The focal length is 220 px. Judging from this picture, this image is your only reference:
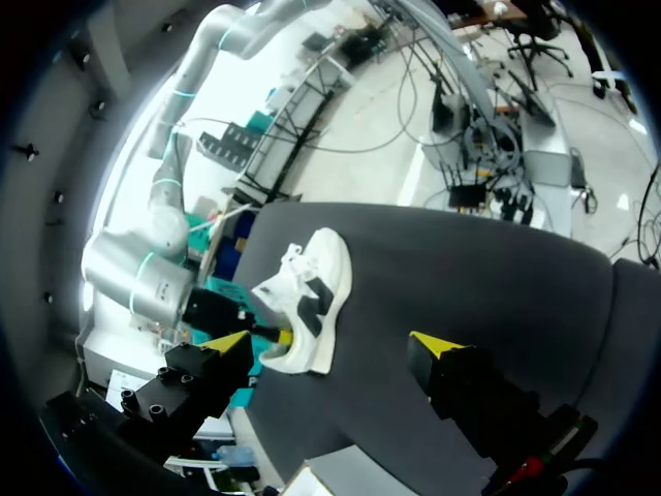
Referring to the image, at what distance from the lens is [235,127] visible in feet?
7.620

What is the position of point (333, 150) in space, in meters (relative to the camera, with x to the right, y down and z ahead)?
(0.021, -1.263, 2.472)

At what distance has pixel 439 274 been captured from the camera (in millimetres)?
278

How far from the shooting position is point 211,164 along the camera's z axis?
2604mm

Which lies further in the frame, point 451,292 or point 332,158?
point 332,158

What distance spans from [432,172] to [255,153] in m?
2.169

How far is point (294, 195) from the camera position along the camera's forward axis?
9.121ft

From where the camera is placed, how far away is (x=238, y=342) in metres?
0.093

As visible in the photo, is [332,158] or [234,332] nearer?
[234,332]

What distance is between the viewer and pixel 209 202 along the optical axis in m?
2.748

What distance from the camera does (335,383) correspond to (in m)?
0.342

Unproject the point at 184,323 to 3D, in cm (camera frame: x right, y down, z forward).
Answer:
(-21.8, 10.5, 25.9)

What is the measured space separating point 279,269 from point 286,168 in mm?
3009

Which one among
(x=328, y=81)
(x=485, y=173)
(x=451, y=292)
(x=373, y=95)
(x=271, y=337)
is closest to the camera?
(x=451, y=292)

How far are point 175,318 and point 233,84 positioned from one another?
3.539 metres

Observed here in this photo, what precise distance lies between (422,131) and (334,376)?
178.7 cm

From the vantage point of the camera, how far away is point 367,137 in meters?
2.016

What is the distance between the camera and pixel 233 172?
8.918 feet

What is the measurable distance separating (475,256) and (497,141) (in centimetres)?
91.9

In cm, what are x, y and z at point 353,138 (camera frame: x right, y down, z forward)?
(25.1, -128.4, 220.8)

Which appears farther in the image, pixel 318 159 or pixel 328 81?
pixel 328 81

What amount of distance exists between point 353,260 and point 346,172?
1.853 meters

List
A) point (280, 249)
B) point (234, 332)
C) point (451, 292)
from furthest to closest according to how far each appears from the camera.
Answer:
point (280, 249)
point (234, 332)
point (451, 292)
